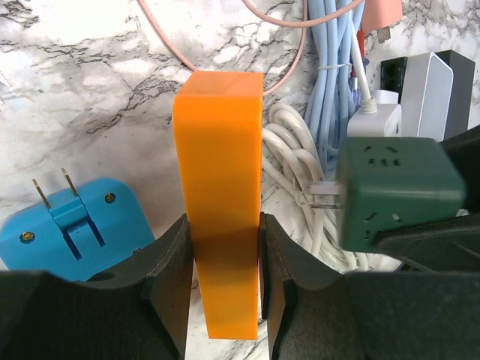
1. To focus on the orange socket block at pixel [217, 105] instead of the dark green plug, should a photographer set the lens nearer or farther?
A. farther B. nearer
B. nearer
2. Which side of the dark green plug would I tap, right or left as seen in the image, to move it farther from the orange socket block at pixel [217, 105]?
A. right B. left
B. left
3. With the camera looking straight north, which compass direction, west or east, leads from the orange socket block at pixel [217, 105] toward the dark green plug?
A. west B. east
B. east
4. If the arm drove the camera straight at either of the orange socket block at pixel [217, 105] or the dark green plug at the same speed, which would leave less time to stop before impact?
A. the dark green plug B. the orange socket block
B. the orange socket block
